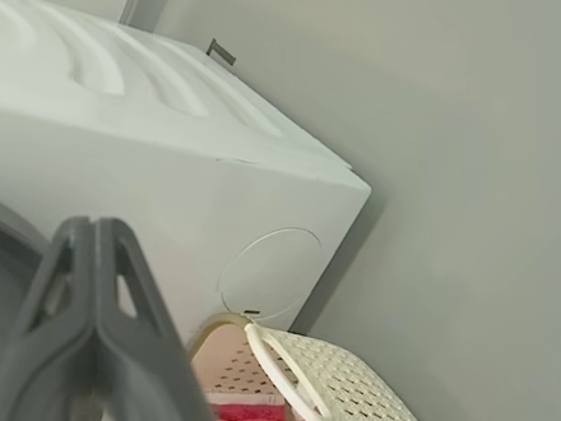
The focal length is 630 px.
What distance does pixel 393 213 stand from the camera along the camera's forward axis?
0.624 metres

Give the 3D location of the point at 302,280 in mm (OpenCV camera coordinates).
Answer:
(17, 63, 602)

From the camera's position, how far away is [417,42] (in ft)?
2.148

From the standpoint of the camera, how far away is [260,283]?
0.577 meters

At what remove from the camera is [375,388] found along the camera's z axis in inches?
19.84

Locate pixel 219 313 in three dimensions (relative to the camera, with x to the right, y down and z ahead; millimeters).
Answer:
(-52, 89, 556)

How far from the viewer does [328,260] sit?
0.609 metres

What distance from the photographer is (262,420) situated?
0.532 meters

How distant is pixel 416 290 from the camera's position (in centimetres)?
58.4

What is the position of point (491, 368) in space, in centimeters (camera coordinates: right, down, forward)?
(14.5, 11.4, 51.8)

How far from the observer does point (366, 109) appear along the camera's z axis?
68.3 cm

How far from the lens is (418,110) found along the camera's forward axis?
24.96 inches
